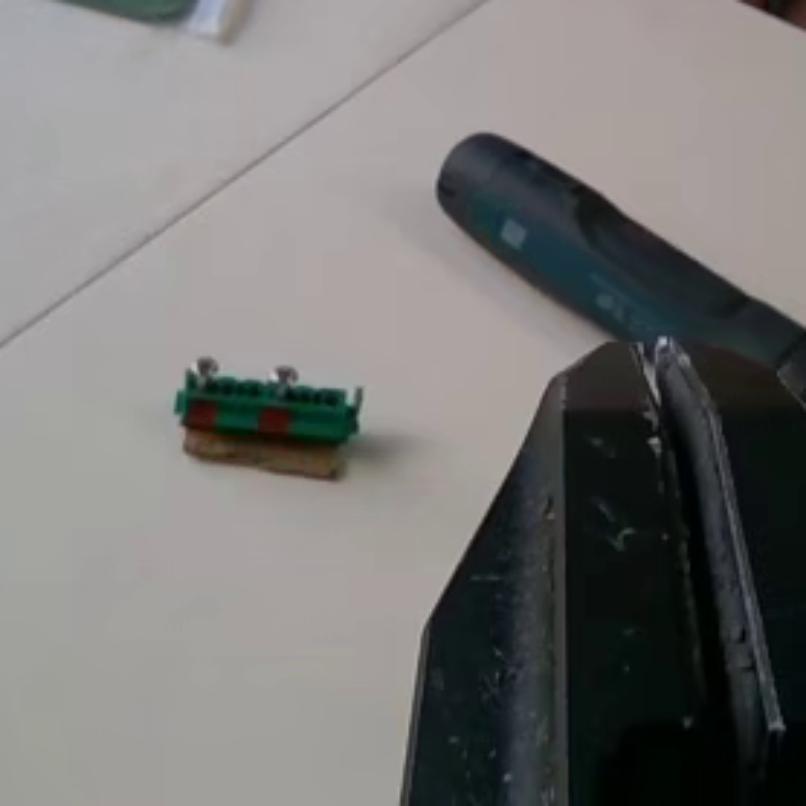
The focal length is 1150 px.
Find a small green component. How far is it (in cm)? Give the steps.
Location: (218, 404)
Edges: (179, 393), (357, 413)
Span in the image = √((357 − 179)² + (413 − 393)²) = 179 px
Actual span ≈ 4.6 cm
Distance from the camera = focal length × actual span ÷ span in the image = 1150 × 4.6 ÷ 179 = 29.6 cm
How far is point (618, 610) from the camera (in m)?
0.062
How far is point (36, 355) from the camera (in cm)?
29.7
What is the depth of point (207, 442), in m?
0.294
